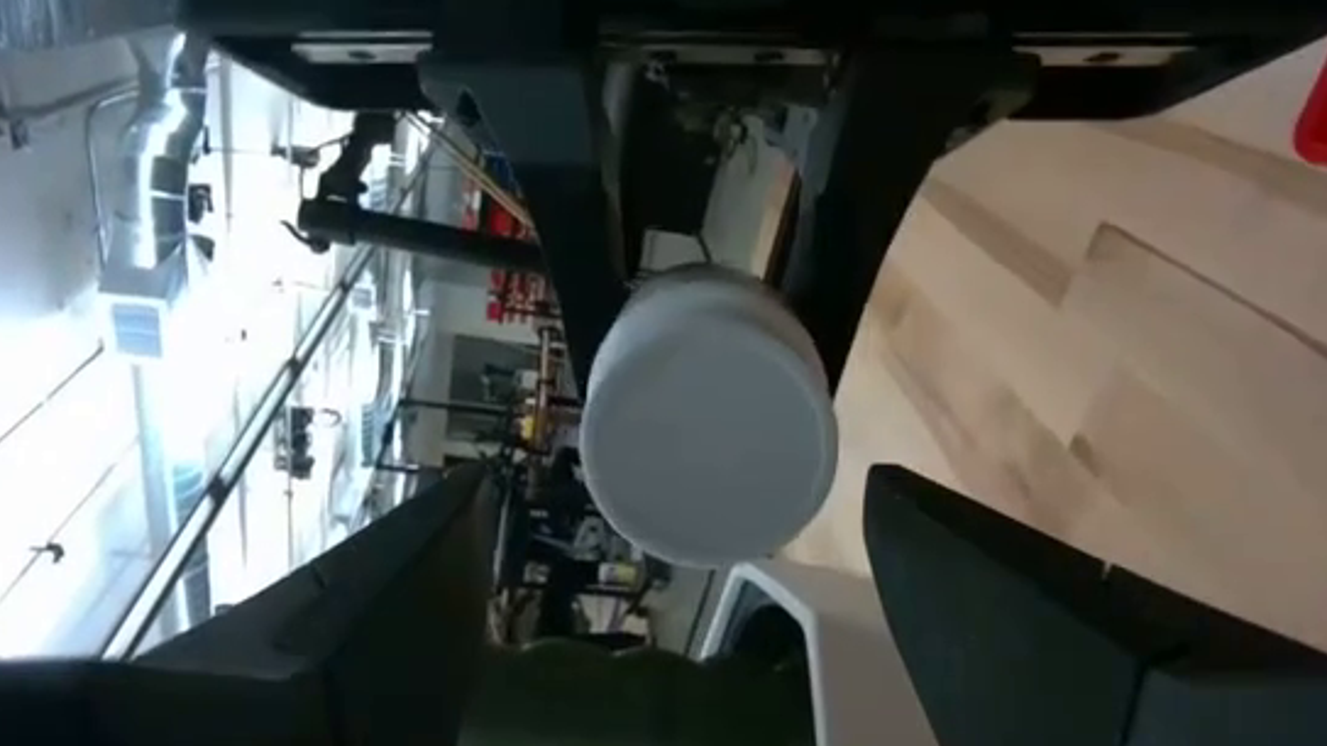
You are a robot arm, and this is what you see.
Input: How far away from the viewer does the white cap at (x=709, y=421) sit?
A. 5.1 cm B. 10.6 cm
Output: B
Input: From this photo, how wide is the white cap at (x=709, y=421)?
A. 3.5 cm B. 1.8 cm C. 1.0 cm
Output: A
